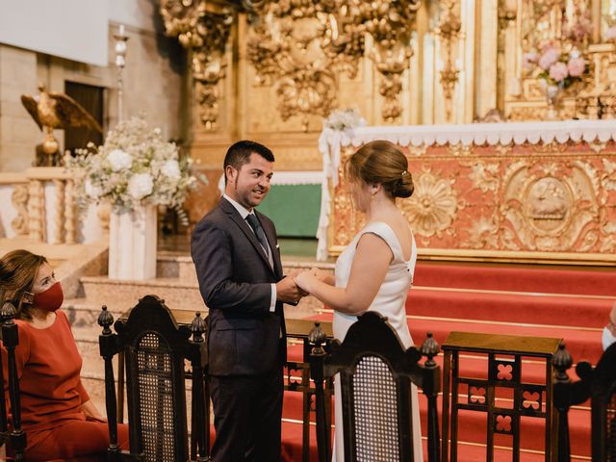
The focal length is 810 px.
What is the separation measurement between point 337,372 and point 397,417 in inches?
9.5

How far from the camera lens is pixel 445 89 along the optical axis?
9.20 meters

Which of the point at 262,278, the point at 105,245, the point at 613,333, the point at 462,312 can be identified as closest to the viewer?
the point at 613,333

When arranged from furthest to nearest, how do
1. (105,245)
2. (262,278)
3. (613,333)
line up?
(105,245)
(262,278)
(613,333)

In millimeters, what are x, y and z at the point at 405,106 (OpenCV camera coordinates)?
(1148, -1465, 9516)

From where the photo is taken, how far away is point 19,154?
8891mm

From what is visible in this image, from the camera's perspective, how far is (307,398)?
3.54 m

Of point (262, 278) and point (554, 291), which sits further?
point (554, 291)

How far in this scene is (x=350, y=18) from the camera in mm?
9500

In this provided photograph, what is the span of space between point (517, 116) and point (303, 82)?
272 centimetres

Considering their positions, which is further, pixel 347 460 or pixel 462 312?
pixel 462 312

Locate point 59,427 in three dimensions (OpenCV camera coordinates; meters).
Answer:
(-1.06, 0.84, 3.46)

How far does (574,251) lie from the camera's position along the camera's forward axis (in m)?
6.18

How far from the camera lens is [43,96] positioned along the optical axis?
7.73 meters

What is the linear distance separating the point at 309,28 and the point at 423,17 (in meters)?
1.48

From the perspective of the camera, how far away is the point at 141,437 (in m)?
3.18

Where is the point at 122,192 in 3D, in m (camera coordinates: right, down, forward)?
(-1.52, -0.31, 6.63)

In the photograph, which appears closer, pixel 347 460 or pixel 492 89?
pixel 347 460

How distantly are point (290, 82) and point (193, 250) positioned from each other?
24.4ft

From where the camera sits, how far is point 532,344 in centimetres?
330

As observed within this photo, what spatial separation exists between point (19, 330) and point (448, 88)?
22.3 ft

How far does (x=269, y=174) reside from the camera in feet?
10.3

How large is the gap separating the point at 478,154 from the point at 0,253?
4.22 meters
